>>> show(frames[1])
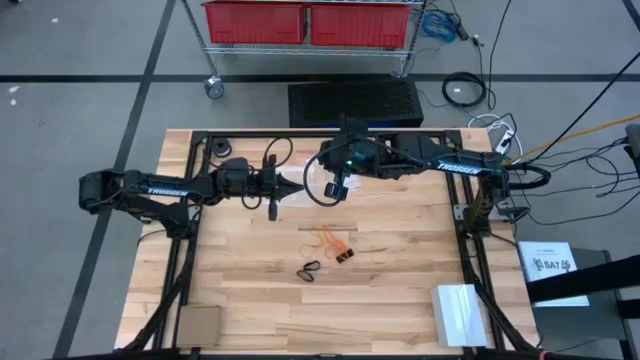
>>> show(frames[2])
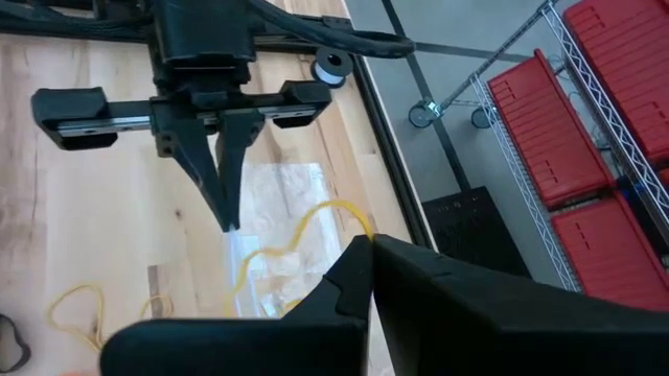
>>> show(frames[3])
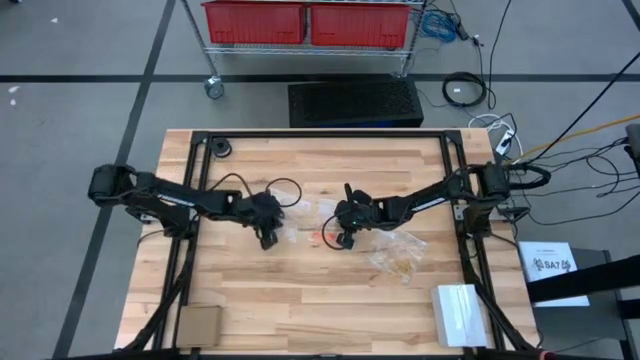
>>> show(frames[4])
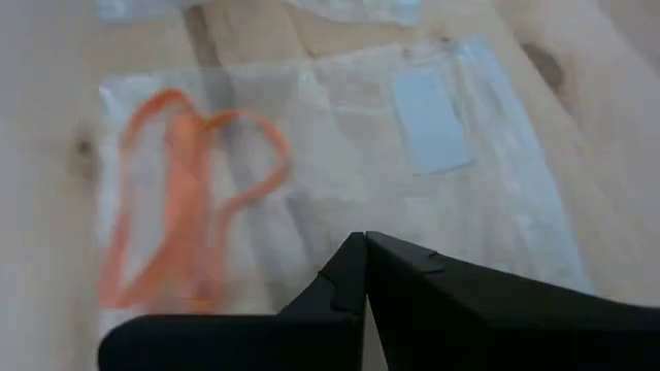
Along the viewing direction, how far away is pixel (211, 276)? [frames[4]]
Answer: 11.2 centimetres
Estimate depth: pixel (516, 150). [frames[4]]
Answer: 12.6 centimetres
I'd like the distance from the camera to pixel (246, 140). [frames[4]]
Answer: 12.8 centimetres
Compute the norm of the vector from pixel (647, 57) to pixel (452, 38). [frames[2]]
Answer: 143.4 centimetres
